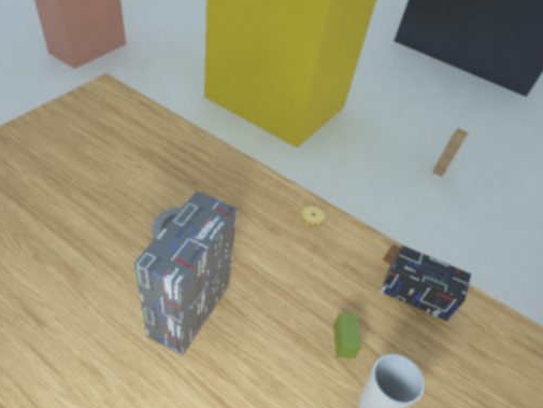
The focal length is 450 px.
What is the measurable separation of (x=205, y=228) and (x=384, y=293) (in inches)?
14.97

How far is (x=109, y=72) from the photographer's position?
2298 millimetres

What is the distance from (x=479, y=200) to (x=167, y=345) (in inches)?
66.49

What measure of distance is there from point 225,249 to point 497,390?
0.48m

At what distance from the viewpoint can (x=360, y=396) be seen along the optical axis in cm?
66.0

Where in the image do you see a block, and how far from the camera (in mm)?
(346, 336), 702 mm

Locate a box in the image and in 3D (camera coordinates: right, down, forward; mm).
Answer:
(426, 283), at (254, 132, 757)

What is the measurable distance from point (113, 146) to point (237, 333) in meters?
0.52

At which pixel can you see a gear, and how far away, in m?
(312, 216), 0.906 m

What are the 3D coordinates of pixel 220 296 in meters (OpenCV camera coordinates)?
(-0.087, 0.157, 0.757)

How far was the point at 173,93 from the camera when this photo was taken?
2247 mm

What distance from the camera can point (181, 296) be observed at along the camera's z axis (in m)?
0.56

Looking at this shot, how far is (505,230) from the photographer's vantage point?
1.89 meters

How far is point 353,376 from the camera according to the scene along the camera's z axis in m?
0.70

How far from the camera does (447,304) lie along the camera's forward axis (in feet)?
2.51

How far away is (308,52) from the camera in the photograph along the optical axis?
177.6cm

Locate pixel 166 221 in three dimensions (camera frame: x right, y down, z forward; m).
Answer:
(-0.199, 0.032, 0.844)
